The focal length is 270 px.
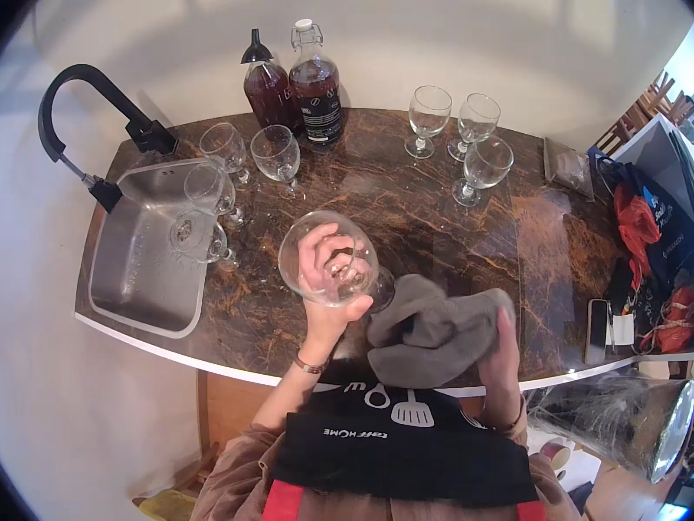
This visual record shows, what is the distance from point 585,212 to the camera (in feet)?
1.552

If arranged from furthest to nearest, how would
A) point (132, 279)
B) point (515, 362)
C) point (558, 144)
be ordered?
point (132, 279) > point (558, 144) > point (515, 362)

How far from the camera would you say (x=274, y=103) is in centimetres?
44.7

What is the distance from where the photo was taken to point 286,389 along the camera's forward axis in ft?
1.006

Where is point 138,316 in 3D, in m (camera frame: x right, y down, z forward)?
(-0.584, 0.155, 0.567)

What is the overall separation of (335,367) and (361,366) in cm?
5.1

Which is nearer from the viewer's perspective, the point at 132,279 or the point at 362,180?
the point at 362,180

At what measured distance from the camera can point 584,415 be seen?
13.68 inches

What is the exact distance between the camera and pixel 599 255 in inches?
17.34

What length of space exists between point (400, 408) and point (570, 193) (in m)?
0.644

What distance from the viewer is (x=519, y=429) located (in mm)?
245

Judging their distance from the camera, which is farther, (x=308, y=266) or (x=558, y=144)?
(x=558, y=144)

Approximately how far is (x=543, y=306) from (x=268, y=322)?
21.37 inches

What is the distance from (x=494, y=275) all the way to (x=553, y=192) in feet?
0.947

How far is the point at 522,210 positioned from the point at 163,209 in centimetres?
108.6

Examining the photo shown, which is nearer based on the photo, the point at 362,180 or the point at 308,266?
the point at 308,266

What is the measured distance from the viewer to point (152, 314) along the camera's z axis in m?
0.575

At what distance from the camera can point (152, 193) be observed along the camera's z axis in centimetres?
68.6

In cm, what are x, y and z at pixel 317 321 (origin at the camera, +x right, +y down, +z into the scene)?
(-3.1, 6.4, 27.6)

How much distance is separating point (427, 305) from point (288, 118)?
0.463 meters

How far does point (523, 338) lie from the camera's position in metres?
0.424

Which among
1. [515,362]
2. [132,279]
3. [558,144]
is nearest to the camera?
[515,362]

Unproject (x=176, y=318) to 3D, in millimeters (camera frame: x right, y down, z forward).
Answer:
(-432, 147, 567)
